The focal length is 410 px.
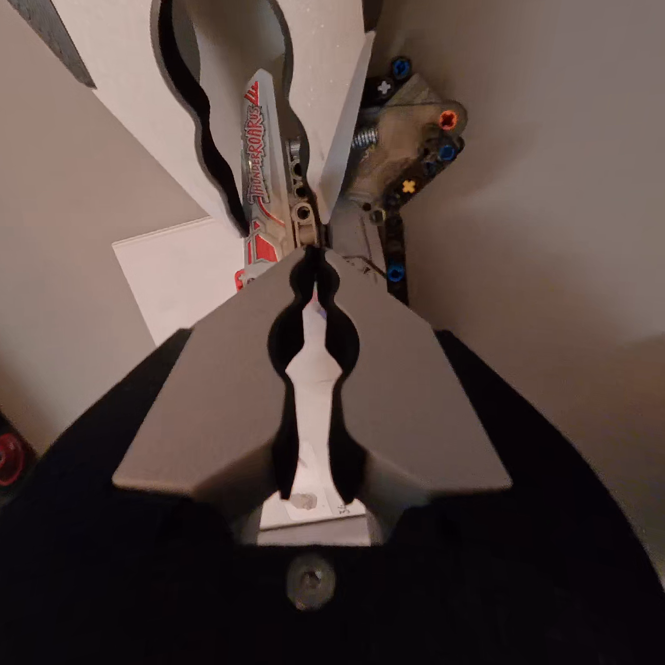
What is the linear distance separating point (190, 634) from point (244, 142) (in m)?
0.144

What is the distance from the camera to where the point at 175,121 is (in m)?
0.108

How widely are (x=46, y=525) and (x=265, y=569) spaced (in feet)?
0.109

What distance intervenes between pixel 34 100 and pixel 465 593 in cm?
23.2

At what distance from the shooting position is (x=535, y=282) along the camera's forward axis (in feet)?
0.668

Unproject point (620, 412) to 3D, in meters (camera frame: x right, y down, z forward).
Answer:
(0.153, 0.040, 0.234)

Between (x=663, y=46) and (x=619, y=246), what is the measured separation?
0.081 m

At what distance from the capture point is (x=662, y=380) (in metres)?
0.225

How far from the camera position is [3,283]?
0.682 feet

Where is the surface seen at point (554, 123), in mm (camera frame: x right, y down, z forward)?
(93, -90, 173)

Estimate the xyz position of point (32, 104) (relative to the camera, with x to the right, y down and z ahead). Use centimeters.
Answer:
(-13.5, -10.3, 17.0)

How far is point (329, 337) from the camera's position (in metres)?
0.110

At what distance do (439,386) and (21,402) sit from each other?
0.258 m

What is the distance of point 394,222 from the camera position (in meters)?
0.159

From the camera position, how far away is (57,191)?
0.187 meters

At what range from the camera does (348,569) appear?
0.054 m

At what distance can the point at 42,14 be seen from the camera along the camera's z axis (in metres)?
0.086
